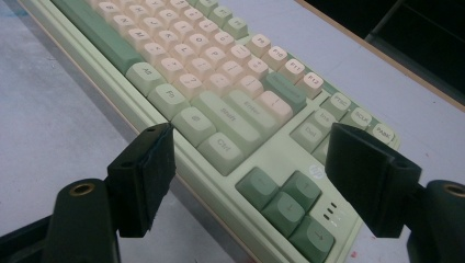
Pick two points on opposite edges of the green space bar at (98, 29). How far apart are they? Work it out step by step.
True span ≈ 1.8 cm
Edges: (89, 39), (106, 22)
Span in pixels = sqrt((106 - 89)^2 + (39 - 22)^2) = 24 px
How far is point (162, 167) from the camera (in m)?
0.08
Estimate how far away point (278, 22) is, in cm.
33.9
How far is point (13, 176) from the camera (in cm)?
11.9
